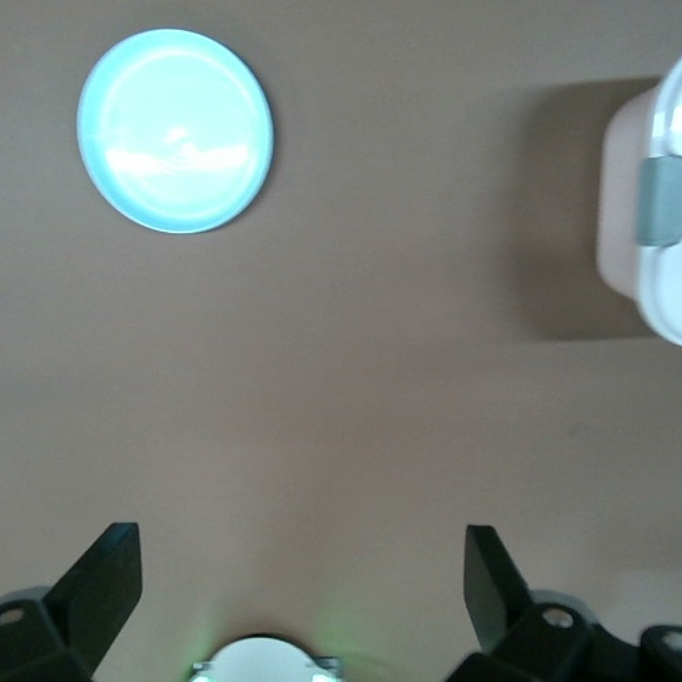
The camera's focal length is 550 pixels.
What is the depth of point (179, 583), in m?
0.683
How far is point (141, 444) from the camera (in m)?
0.633
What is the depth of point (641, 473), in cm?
64.0
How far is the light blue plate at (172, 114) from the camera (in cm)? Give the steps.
True size ~ 18.5 cm
Edges: (174, 30), (174, 232)
Size in the image = 232 - 30 = 202 px
Depth = focal length * true size / size in the image = 550 * 18.5 / 202 = 50.4 cm
